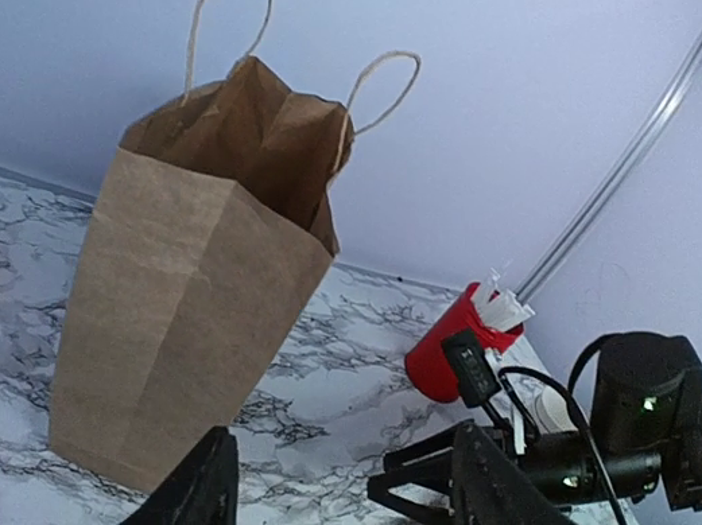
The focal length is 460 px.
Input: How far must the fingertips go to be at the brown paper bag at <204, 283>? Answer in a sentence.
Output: The gap from the gripper tips to the brown paper bag at <204, 283> is around 140 mm.
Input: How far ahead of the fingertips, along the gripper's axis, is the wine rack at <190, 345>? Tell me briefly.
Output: I can't find the wine rack in this picture.
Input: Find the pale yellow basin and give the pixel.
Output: No pale yellow basin in view, so I can't say.
